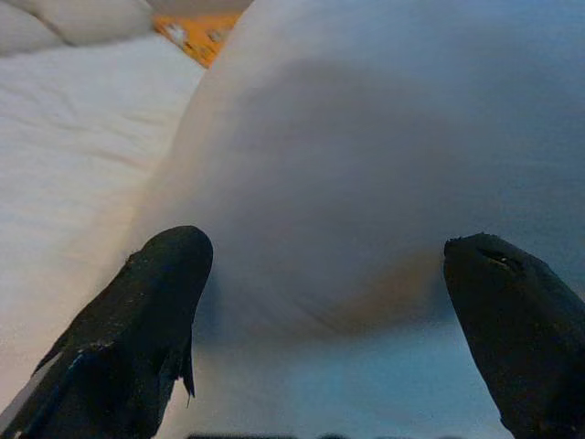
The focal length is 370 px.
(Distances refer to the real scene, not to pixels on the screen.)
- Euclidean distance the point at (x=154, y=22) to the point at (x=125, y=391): 110.8cm
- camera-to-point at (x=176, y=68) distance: 82.8cm
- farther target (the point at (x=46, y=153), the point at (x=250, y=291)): the point at (x=46, y=153)
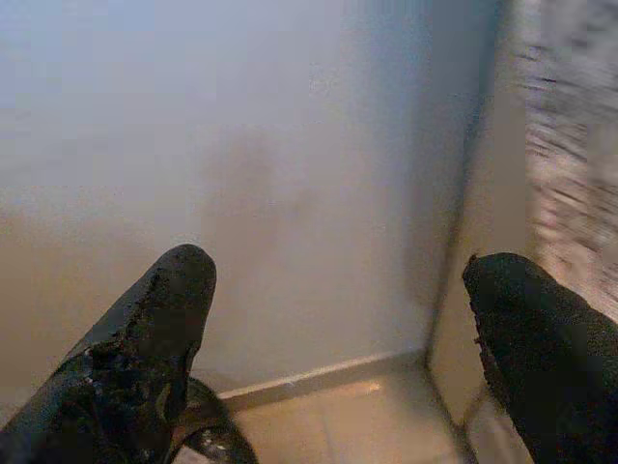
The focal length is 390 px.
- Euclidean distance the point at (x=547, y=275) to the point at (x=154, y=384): 8.1cm
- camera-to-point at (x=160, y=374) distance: 6.6cm
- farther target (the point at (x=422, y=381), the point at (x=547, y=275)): the point at (x=422, y=381)
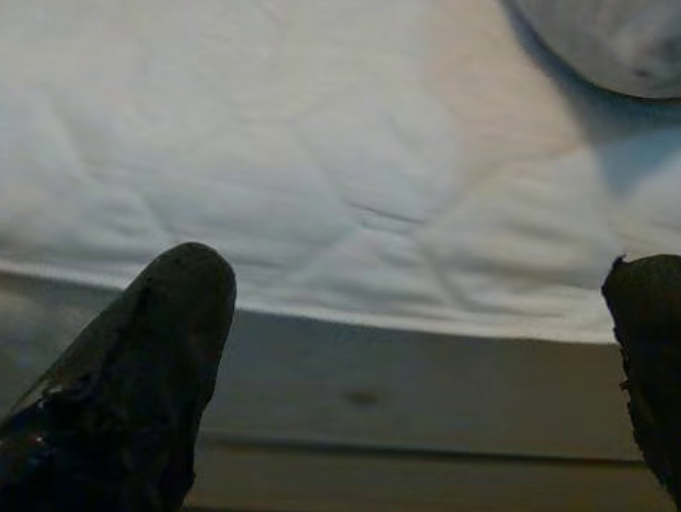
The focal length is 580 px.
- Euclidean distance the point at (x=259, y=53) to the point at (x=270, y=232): 17.3cm
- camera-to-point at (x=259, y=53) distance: 47.5cm
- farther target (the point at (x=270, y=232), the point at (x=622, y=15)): the point at (x=270, y=232)
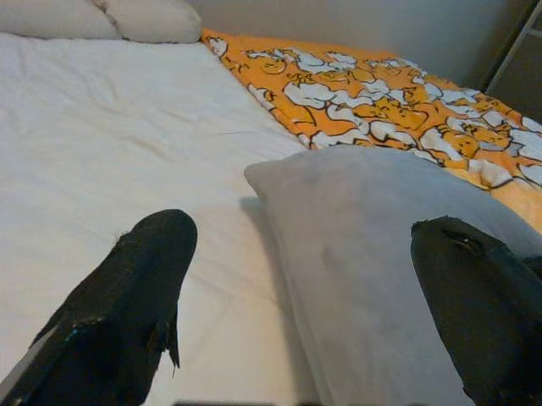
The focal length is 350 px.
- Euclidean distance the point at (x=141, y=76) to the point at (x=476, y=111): 93.7cm
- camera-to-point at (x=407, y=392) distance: 19.1cm
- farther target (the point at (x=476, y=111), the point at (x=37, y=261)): the point at (x=476, y=111)
